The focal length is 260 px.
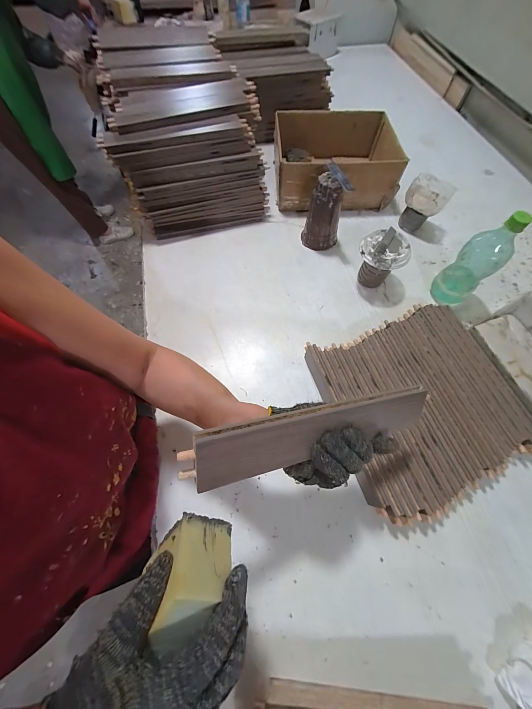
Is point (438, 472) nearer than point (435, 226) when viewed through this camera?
Yes

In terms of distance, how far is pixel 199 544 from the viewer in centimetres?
22.2

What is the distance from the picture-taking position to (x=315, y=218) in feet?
2.071

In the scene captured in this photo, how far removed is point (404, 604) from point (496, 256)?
0.624m

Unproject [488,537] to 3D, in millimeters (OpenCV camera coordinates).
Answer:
(366, 301, 431)

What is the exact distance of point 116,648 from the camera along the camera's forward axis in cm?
17.3

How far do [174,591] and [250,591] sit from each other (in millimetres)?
277

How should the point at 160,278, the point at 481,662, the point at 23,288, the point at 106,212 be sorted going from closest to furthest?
1. the point at 23,288
2. the point at 481,662
3. the point at 160,278
4. the point at 106,212

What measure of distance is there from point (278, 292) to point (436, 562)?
57.6cm

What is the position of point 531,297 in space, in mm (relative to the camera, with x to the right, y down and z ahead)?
(510, -110, 505)

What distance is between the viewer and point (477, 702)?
34.7 cm

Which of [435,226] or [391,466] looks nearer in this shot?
[391,466]

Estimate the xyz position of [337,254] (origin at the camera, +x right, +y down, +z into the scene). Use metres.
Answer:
(0.188, -0.262, 0.688)

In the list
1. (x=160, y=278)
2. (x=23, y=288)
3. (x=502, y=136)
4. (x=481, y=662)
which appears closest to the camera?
(x=23, y=288)

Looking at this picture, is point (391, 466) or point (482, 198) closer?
point (391, 466)

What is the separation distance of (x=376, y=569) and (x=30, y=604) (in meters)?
0.432

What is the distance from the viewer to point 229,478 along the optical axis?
0.782 ft

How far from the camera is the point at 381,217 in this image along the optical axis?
2.450ft

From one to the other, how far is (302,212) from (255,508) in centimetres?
74.3

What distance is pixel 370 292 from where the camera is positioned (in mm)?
639

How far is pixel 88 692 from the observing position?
165mm

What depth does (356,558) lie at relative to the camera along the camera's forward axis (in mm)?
413

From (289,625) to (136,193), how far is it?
0.859 metres
